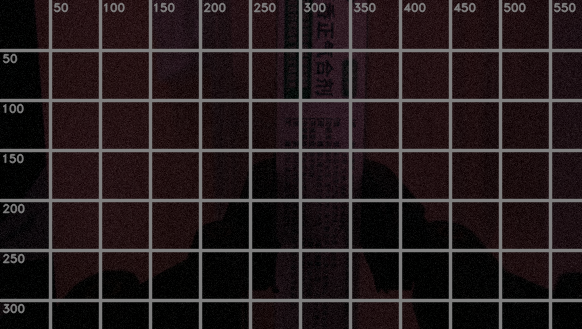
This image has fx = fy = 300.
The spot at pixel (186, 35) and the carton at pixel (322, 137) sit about 88mm from each other.
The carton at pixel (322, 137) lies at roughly 93mm from the camera.
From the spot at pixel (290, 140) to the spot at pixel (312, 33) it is 33mm.
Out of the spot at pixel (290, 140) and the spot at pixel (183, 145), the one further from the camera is the spot at pixel (183, 145).
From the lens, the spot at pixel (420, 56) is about 211mm away.
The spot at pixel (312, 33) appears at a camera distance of 91mm.
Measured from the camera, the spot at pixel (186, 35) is 136mm away.
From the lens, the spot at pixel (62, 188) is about 205mm away.
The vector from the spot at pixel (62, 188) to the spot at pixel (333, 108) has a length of 208mm.
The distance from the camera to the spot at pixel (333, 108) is 92mm.
